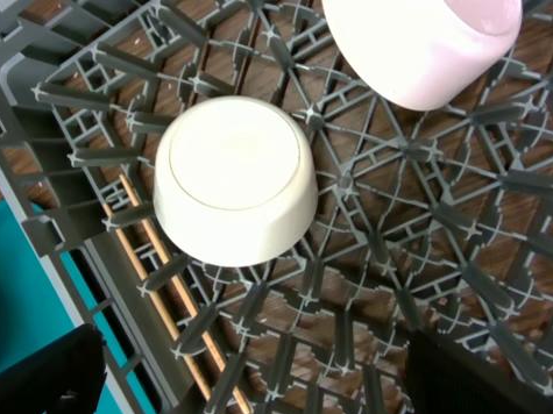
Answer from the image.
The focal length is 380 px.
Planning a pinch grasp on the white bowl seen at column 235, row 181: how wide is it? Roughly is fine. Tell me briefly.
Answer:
I'd put it at 10 centimetres.
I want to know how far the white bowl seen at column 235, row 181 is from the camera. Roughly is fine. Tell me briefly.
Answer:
It's roughly 22 centimetres from the lens.
